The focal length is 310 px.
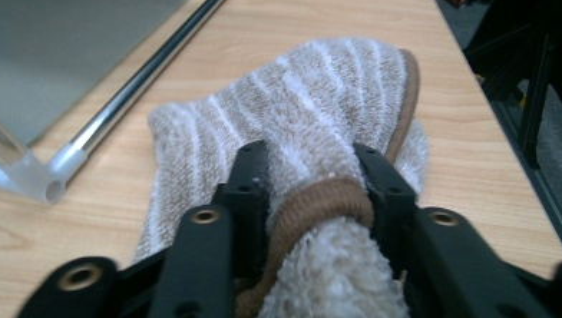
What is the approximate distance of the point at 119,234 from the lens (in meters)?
0.130

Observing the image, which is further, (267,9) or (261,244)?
(267,9)

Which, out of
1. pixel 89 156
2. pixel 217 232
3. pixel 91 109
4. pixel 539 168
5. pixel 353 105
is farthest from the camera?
pixel 539 168

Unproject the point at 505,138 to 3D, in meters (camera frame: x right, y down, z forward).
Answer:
(0.131, -0.012, 0.181)

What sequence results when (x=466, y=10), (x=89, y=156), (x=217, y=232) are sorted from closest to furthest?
(x=217, y=232)
(x=89, y=156)
(x=466, y=10)

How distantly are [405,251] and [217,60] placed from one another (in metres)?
0.179

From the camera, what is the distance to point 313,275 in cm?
6.2

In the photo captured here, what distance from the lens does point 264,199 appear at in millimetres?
81

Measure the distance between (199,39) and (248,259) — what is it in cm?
19.6

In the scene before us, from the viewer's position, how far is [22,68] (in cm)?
19.4

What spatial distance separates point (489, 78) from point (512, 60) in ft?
0.375

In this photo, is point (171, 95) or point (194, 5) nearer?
point (171, 95)

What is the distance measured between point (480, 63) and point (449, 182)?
128.3cm

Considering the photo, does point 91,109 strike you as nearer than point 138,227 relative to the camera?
No

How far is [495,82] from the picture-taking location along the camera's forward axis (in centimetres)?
117.2

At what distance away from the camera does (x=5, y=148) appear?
0.114 m

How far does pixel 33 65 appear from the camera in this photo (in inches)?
7.76

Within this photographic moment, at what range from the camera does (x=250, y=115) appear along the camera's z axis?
0.134m

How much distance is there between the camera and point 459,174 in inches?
6.37

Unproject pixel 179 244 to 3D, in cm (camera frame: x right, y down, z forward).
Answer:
(-2.0, 1.7, 6.2)

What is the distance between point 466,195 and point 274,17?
0.194 meters

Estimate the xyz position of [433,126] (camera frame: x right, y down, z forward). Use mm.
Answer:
(90, -19, 184)

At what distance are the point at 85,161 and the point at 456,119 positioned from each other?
20.8 centimetres
